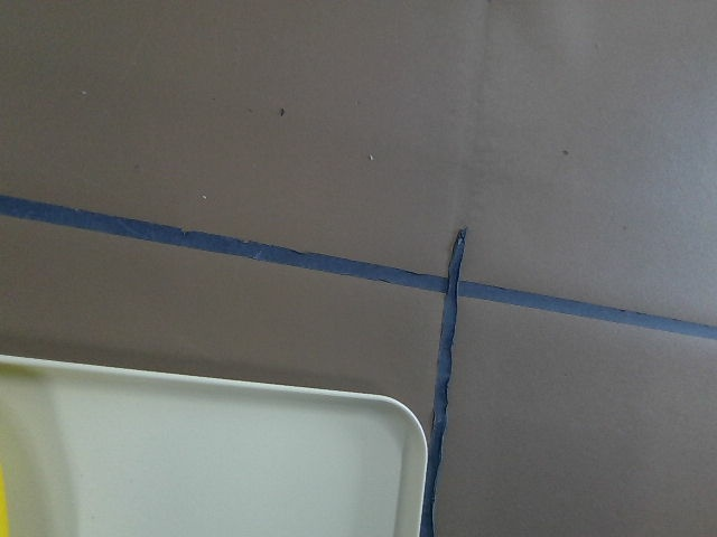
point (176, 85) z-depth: 29.4 cm
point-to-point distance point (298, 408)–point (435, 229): 14.0 cm
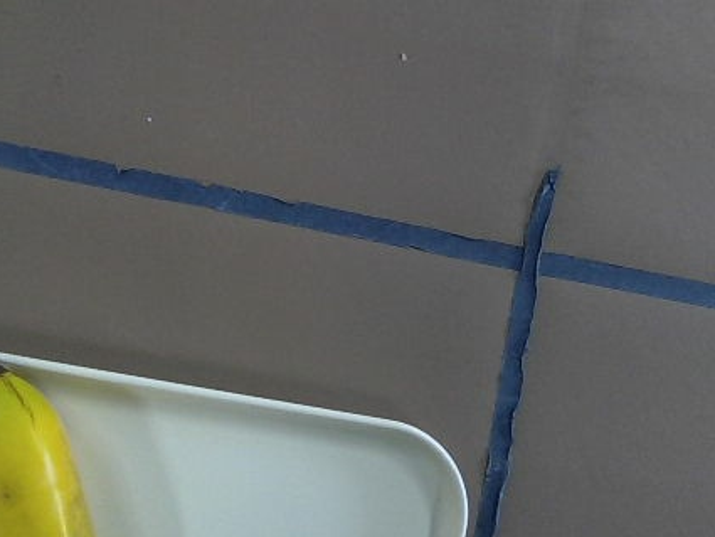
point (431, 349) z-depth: 31.3 cm
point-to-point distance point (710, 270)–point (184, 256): 21.7 cm
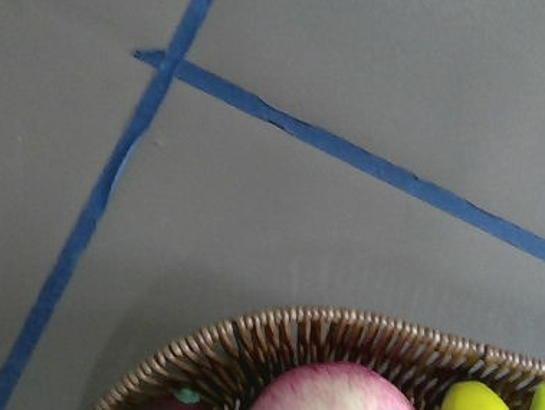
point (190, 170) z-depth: 32.2 cm
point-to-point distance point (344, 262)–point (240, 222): 5.4 cm
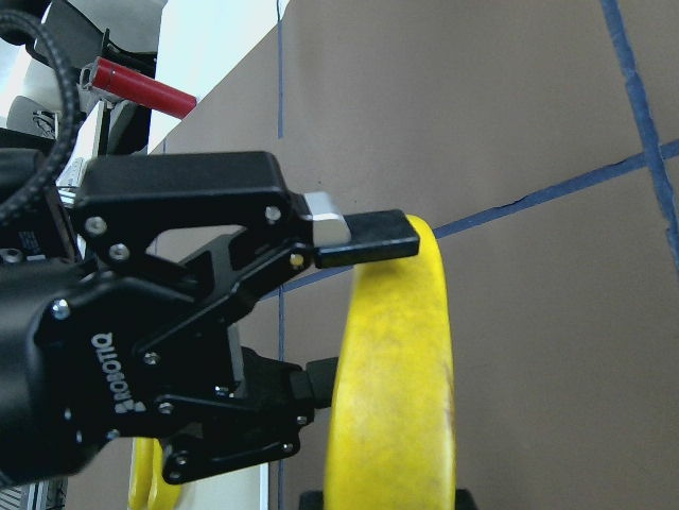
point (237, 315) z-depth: 17.0 cm
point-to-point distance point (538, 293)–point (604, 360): 6.1 cm
